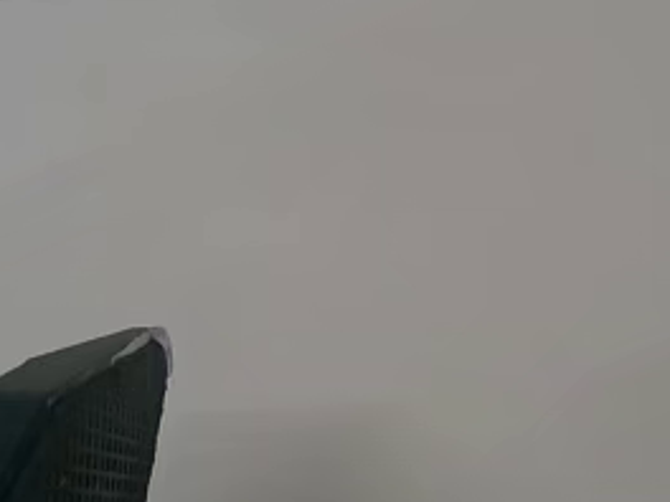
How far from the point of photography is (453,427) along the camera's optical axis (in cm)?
10.8

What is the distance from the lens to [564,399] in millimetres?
107

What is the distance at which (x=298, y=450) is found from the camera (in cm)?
11.0

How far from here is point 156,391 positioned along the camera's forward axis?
9.6cm

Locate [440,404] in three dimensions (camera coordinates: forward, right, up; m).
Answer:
(0.111, 0.012, -0.017)

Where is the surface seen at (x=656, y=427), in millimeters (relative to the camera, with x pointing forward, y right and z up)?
(102, 33, -19)

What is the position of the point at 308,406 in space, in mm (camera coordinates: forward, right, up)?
(115, -3, -18)

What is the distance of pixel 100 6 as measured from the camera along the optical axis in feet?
0.681

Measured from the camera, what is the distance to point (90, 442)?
80mm

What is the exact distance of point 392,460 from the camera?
0.107 meters

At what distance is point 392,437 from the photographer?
10.9 cm

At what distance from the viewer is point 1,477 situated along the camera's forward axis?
6.8cm
